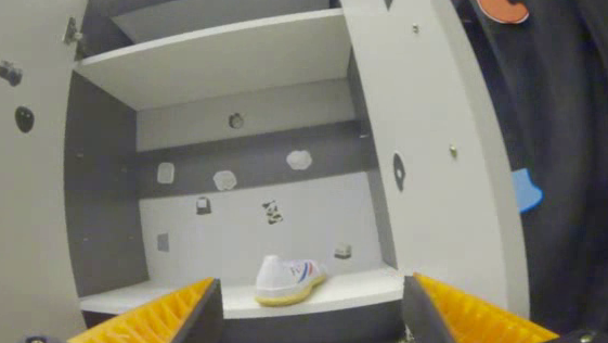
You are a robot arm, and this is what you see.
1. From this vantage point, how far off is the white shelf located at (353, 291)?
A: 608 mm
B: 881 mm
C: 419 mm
C
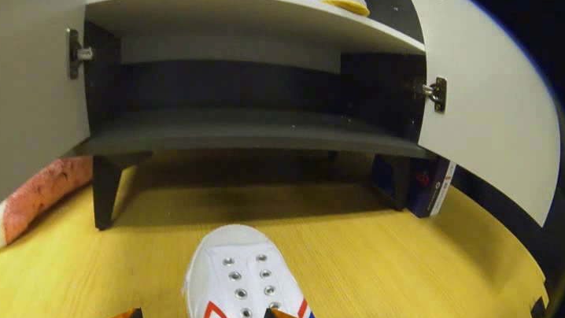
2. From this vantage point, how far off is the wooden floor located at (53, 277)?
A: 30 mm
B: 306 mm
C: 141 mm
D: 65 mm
C
